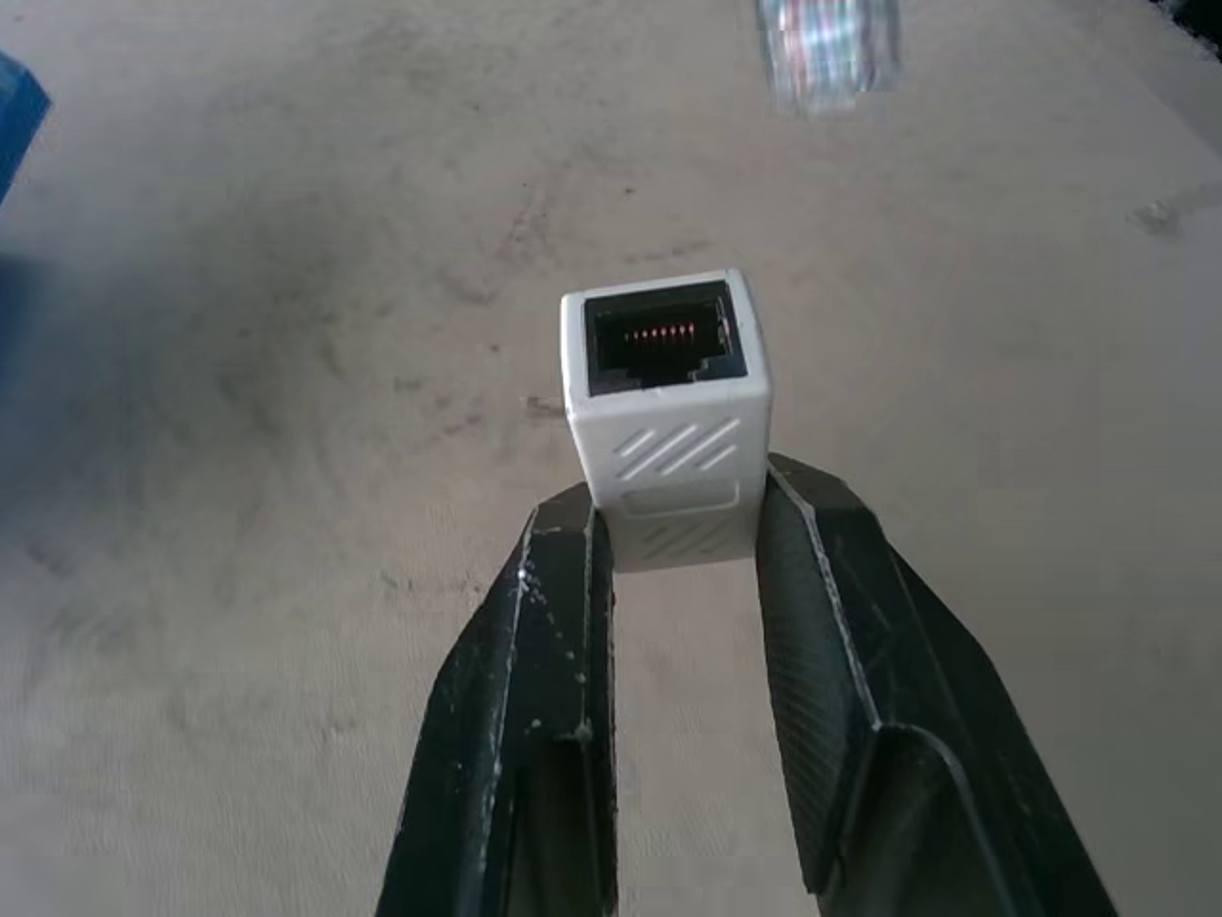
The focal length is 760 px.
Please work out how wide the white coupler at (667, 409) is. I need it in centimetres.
roughly 2.1 cm
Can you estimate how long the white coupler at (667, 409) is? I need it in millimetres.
I'd say 37 mm.
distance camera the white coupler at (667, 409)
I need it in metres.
Roughly 0.078 m from the viewpoint.
